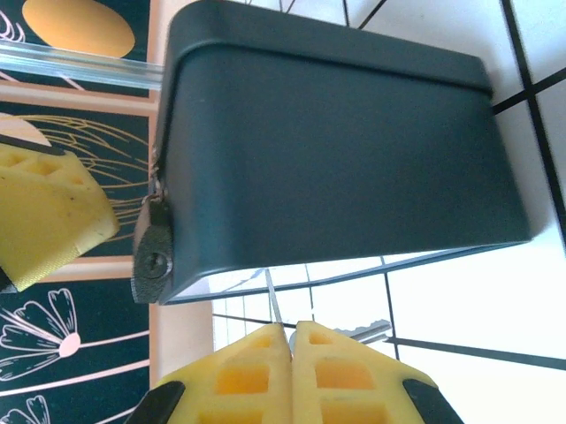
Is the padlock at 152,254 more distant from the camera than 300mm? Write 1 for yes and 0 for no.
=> 0
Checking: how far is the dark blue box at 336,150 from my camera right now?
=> Depth: 102mm.
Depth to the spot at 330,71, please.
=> That's 108mm.
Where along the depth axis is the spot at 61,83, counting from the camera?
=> Looks like 710mm.
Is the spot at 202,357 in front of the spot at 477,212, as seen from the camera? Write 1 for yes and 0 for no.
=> 0
